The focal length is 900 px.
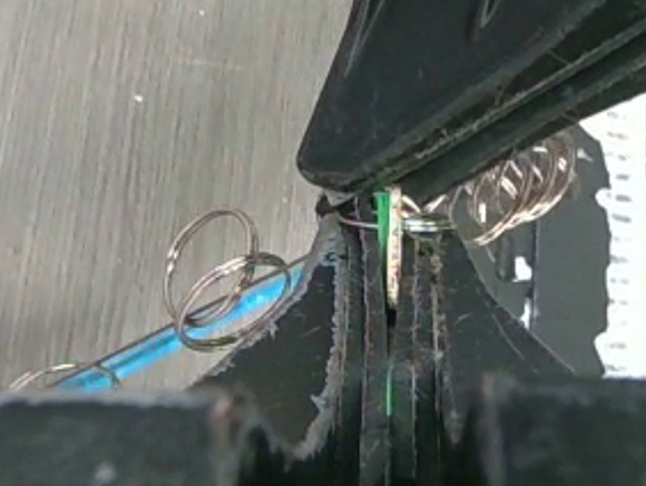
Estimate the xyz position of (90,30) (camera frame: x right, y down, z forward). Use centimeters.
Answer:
(-10.0, -9.1, 39.0)

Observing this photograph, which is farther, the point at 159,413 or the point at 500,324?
the point at 500,324

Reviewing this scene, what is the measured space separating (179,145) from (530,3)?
0.278 meters

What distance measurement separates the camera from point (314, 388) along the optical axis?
0.082 metres

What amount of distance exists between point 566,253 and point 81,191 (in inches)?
9.22

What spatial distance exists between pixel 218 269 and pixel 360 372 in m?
0.305

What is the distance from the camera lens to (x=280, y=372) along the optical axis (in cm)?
8.7

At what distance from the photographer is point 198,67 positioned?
1.322 feet

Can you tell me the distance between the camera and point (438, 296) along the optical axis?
4.18 inches

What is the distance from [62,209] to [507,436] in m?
0.365

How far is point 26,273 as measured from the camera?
0.376m

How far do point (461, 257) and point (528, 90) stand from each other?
35mm

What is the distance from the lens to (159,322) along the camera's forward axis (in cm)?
39.0

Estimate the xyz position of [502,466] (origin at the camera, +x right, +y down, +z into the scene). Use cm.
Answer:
(0.7, 0.9, 3.5)

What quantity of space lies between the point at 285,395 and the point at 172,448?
0.150 feet

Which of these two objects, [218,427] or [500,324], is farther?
[500,324]

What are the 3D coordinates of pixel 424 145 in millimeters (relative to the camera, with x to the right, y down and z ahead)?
(16, -16, 144)

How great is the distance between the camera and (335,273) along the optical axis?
11.7 cm

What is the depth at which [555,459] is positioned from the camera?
3.4cm

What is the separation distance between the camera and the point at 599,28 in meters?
0.133
